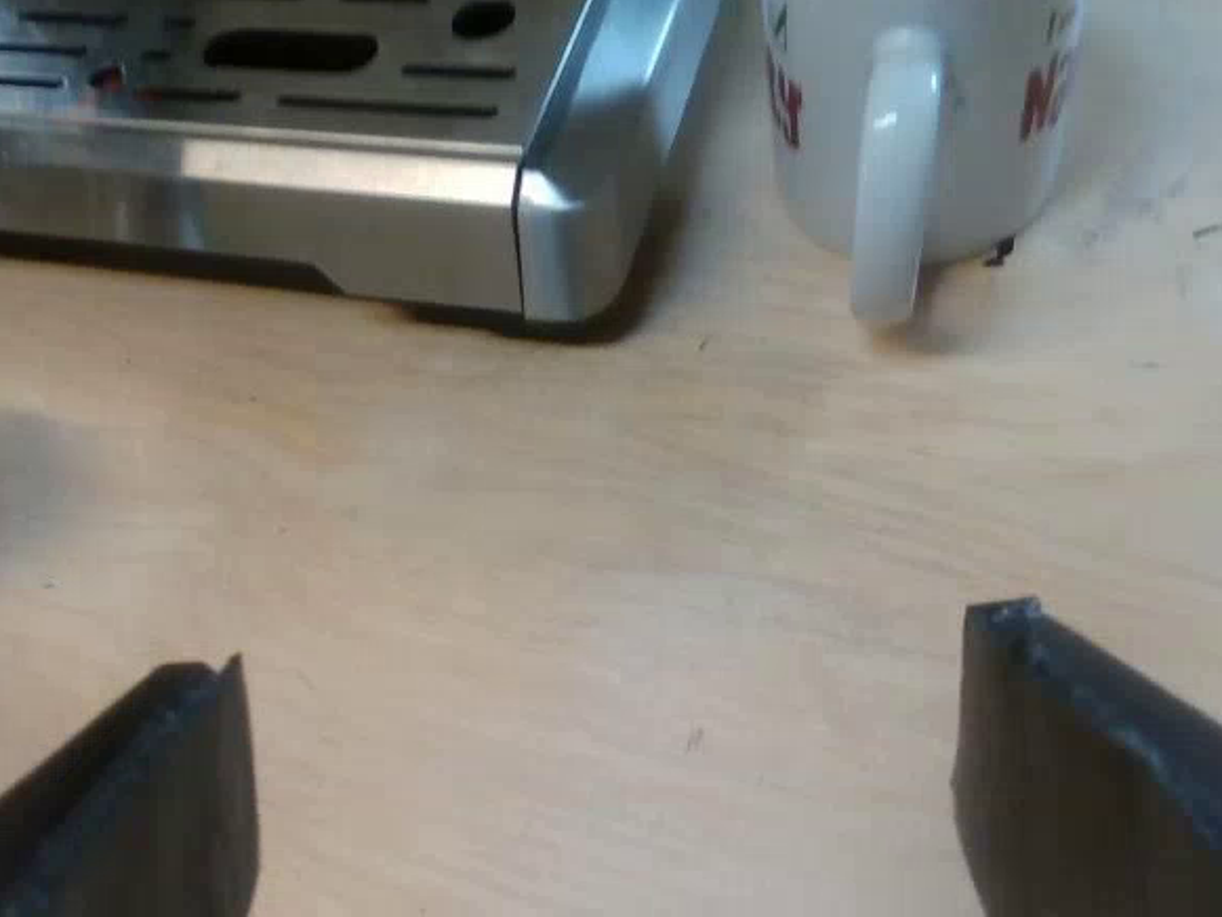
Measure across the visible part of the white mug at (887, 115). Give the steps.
Actual size ≈ 7.5 cm
Edge pixels: (775, 115), (1065, 115)
Apparent size = 1065 - 775 = 290 px
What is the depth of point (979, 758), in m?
0.106
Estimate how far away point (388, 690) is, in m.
0.317
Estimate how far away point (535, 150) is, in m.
0.339
